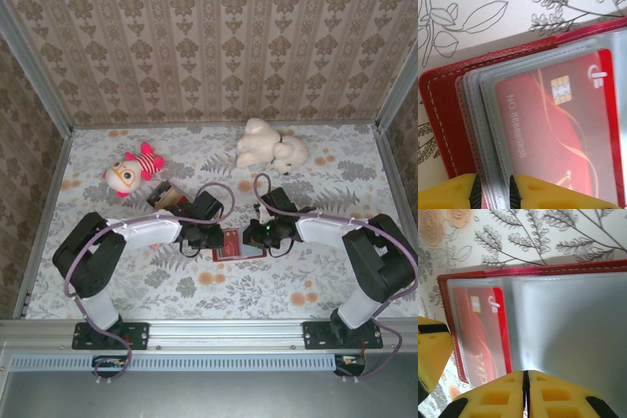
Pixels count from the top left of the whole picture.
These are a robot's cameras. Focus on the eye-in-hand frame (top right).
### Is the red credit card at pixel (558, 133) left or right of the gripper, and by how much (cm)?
2.6 cm right

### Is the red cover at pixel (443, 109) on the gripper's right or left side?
left

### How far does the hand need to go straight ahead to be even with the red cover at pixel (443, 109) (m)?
0.011 m

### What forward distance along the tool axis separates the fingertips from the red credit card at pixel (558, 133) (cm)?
1.5 cm

